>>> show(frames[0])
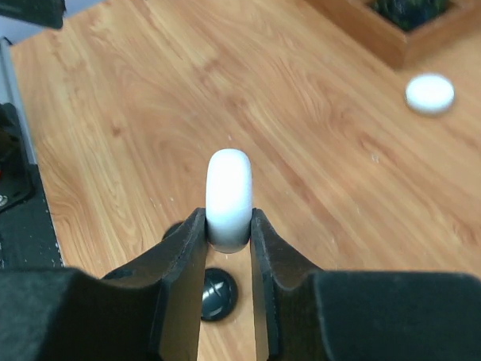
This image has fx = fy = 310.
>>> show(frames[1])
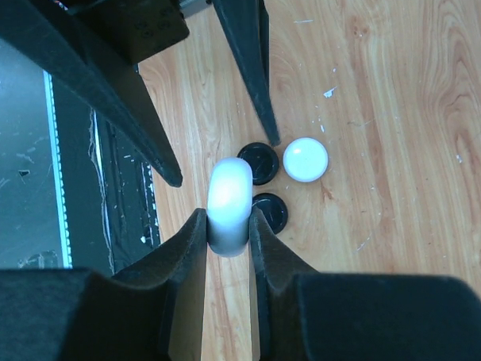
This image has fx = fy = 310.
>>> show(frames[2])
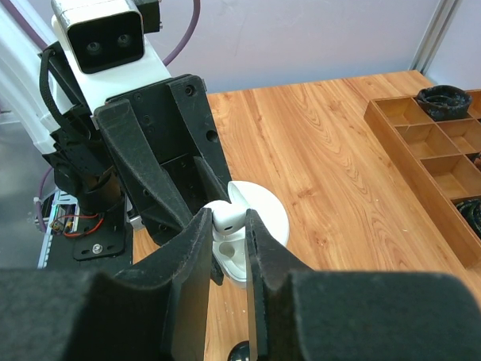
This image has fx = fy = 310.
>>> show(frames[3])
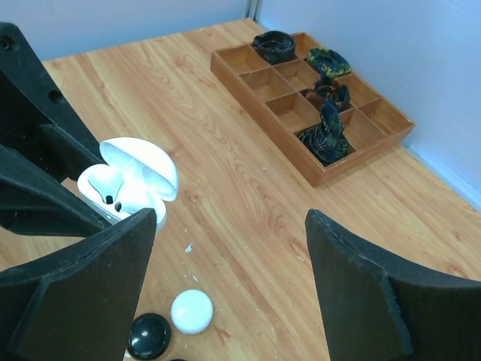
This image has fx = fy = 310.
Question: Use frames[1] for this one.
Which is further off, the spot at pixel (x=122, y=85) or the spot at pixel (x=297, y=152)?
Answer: Of the spot at pixel (x=122, y=85) and the spot at pixel (x=297, y=152), the one sitting further away is the spot at pixel (x=297, y=152).

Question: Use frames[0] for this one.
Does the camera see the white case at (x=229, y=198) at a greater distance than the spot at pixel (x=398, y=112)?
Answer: No

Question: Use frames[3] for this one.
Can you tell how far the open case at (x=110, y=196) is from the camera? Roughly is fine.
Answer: Judging by eye, the open case at (x=110, y=196) is 6 inches from the camera.

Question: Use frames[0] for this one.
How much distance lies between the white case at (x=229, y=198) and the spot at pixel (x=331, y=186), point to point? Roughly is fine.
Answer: A straight line from the white case at (x=229, y=198) to the spot at pixel (x=331, y=186) would be 9 inches long.

